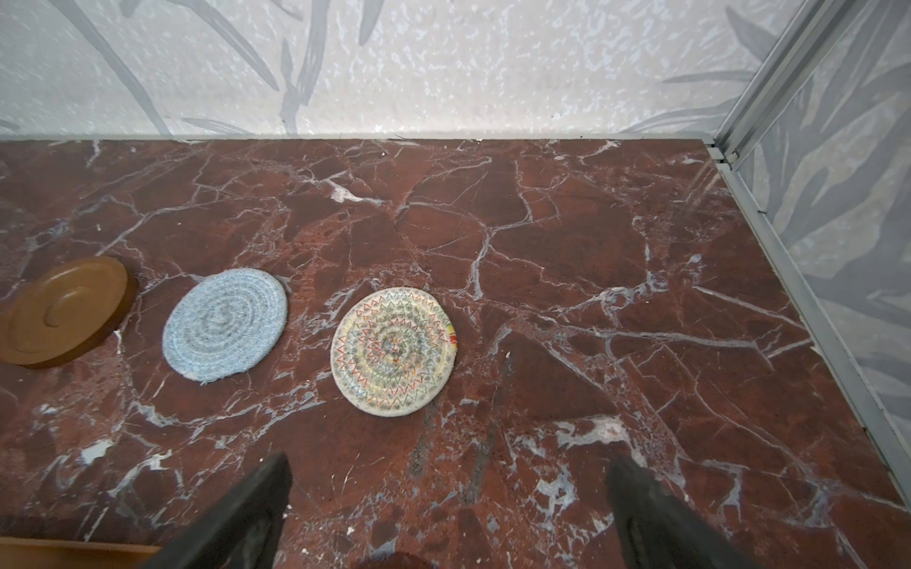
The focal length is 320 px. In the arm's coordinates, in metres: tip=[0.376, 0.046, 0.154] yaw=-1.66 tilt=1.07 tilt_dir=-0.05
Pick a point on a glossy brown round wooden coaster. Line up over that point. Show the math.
Glossy brown round wooden coaster: at (74, 305)
Where the gripper would land: (455, 500)
Offset right in the image ≈ -0.360 m
Offset up in the image ≈ 0.151 m
Image right, in the arm's axes = (cos(yaw), sin(yaw)) = (cos(-1.66), sin(-1.66)) = (-0.089, -0.996)
Image up, in the arm's axes = (-sin(yaw), cos(yaw)) = (0.996, -0.089)
Move = offset right * image right + offset up * image up = -0.360 * (-0.089, -0.996) + 0.151 * (0.996, -0.089) = (0.182, 0.345) m
New position = tip + move = (0.376, 0.046) + (0.182, 0.345) = (0.558, 0.391) m
Distance to move = sqrt(0.182^2 + 0.345^2) = 0.390 m
Lined up before moving (within 0.02 m)? 0.390 >= 0.02, so no
